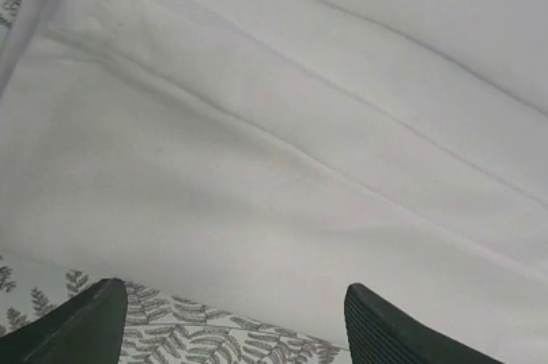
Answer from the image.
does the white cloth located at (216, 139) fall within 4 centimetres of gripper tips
no
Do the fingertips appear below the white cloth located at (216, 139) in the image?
yes
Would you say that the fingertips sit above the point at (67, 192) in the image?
no
